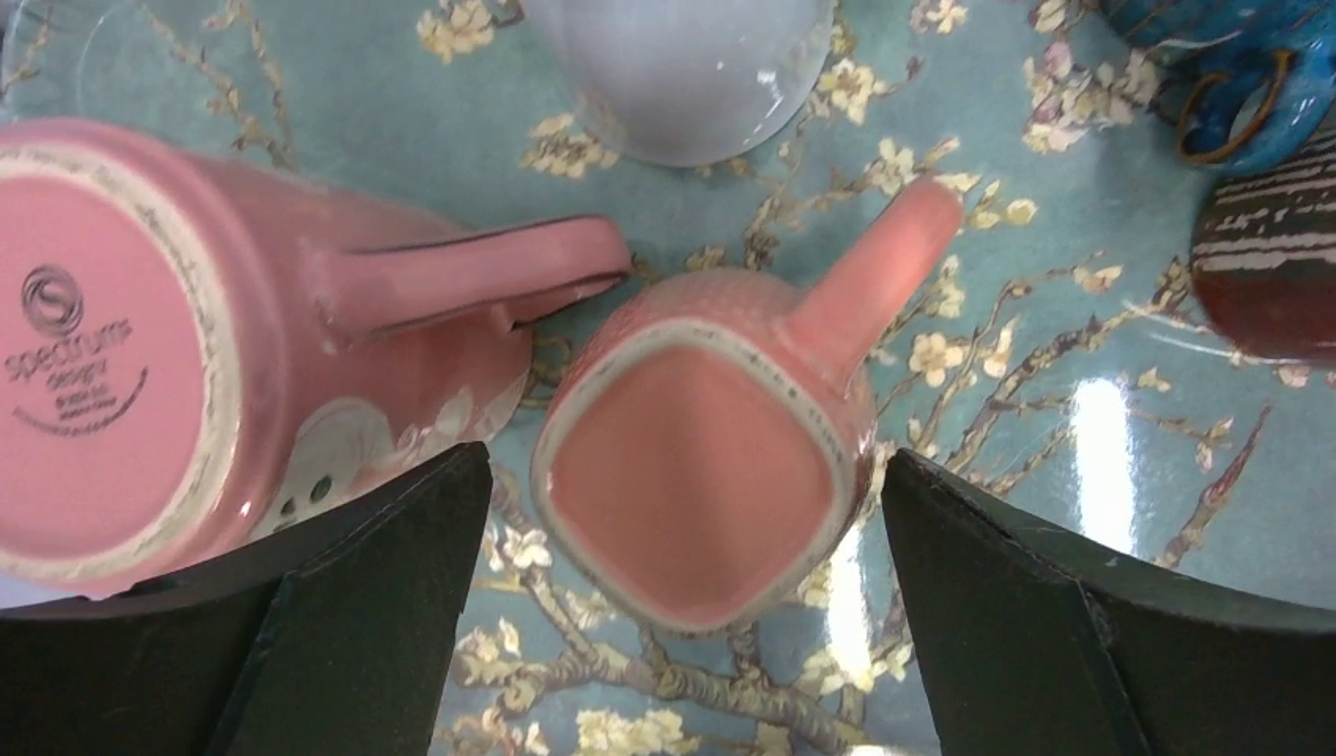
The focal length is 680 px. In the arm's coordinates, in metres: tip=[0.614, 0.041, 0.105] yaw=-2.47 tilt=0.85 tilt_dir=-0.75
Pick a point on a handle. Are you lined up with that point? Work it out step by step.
Handle: at (851, 306)
Where the gripper would land if lowered vertically: (679, 466)
Offset right in the picture ≈ 0.036 m
Offset up in the picture ≈ 0.034 m
Picture right, in the arm's axes = (cos(yaw), sin(yaw)) = (cos(-2.47), sin(-2.47)) = (-0.783, -0.622)
Picture up, in the arm's axes = (-sin(yaw), cos(yaw)) = (0.622, -0.783)
Move = offset right · picture right + offset up · picture up = 0.036 · (-0.783, -0.622) + 0.034 · (0.622, -0.783) = (-0.007, -0.049) m
Target = tip + move = (0.614, 0.041) + (-0.007, -0.049) = (0.607, -0.008) m
Length of the move = √((-0.007)² + (-0.049)²) = 0.049 m
Lined up (within 0.02 m)? 0.049 ≥ 0.02, so no
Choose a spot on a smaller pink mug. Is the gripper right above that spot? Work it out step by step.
Smaller pink mug: at (708, 448)
Where the gripper would land if lowered vertically: (679, 466)
Offset right in the picture ≈ 0.010 m
Offset up in the picture ≈ 0.010 m
Picture right, in the arm's axes = (cos(yaw), sin(yaw)) = (cos(-2.47), sin(-2.47)) = (-0.783, -0.622)
Picture up, in the arm's axes = (-sin(yaw), cos(yaw)) = (0.622, -0.783)
Move = offset right · picture right + offset up · picture up = 0.010 · (-0.783, -0.622) + 0.010 · (0.622, -0.783) = (-0.002, -0.014) m
Target = tip + move = (0.614, 0.041) + (-0.002, -0.014) = (0.612, 0.027) m
Length of the move = √((-0.002)² + (-0.014)²) = 0.014 m
Lined up (within 0.02 m)? 0.014 < 0.02, so yes
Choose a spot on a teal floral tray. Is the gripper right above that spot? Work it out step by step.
Teal floral tray: at (1064, 386)
Where the gripper would land if lowered vertically: (679, 466)
Offset right in the picture ≈ 0.104 m
Offset up in the picture ≈ 0.015 m
Picture right, in the arm's axes = (cos(yaw), sin(yaw)) = (cos(-2.47), sin(-2.47)) = (-0.783, -0.622)
Picture up, in the arm's axes = (-sin(yaw), cos(yaw)) = (0.622, -0.783)
Move = offset right · picture right + offset up · picture up = 0.104 · (-0.783, -0.622) + 0.015 · (0.622, -0.783) = (-0.072, -0.076) m
Target = tip + move = (0.614, 0.041) + (-0.072, -0.076) = (0.542, -0.035) m
Length of the move = √((-0.072)² + (-0.076)²) = 0.105 m
Lined up (within 0.02 m)? 0.105 ≥ 0.02, so no
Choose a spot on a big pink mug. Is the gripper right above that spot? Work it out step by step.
Big pink mug: at (267, 342)
Where the gripper would land if lowered vertically: (679, 466)
Offset right in the picture ≈ -0.062 m
Offset up in the picture ≈ 0.026 m
Picture right, in the arm's axes = (cos(yaw), sin(yaw)) = (cos(-2.47), sin(-2.47)) = (-0.783, -0.622)
Picture up, in the arm's axes = (-sin(yaw), cos(yaw)) = (0.622, -0.783)
Move = offset right · picture right + offset up · picture up = -0.062 · (-0.783, -0.622) + 0.026 · (0.622, -0.783) = (0.065, 0.018) m
Target = tip + move = (0.614, 0.041) + (0.065, 0.018) = (0.679, 0.059) m
Length of the move = √(0.065² + 0.018²) = 0.067 m
Lined up (within 0.02 m)? 0.067 ≥ 0.02, so no
